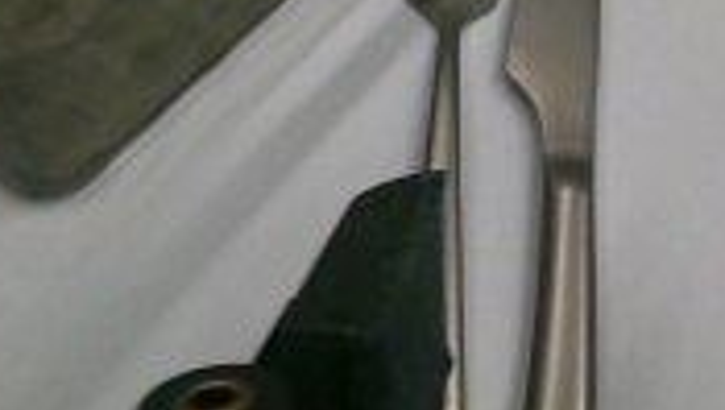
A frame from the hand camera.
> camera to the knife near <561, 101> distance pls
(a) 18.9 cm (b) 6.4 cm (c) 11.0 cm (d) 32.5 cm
(a)
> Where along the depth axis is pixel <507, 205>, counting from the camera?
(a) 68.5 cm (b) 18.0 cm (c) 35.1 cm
(b)
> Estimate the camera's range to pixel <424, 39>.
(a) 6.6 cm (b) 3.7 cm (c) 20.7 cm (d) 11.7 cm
(c)
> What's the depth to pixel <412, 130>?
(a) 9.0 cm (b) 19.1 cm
(b)
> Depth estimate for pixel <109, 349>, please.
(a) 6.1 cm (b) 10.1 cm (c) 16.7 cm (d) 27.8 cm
(c)
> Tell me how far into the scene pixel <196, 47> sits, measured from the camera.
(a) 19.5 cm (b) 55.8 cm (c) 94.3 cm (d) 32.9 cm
(a)
